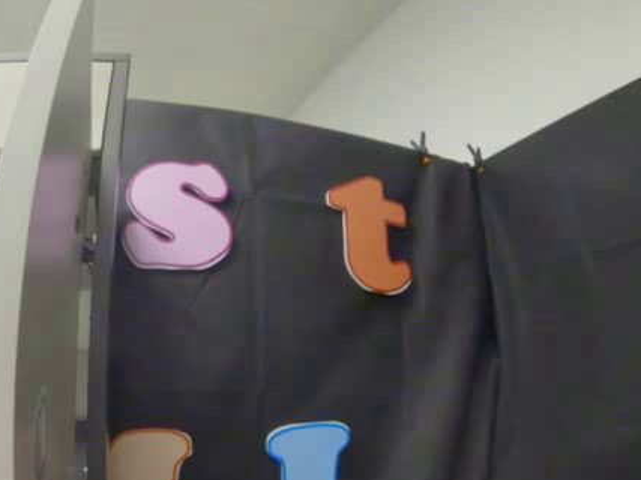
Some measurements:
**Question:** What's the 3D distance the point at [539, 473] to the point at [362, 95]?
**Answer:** 162.4 centimeters

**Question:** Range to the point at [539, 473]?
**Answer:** 77.0 centimeters

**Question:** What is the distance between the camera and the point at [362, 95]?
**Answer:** 190.4 centimeters

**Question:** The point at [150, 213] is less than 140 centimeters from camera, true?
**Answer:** Yes

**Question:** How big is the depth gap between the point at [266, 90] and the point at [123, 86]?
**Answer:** 182.9 centimeters

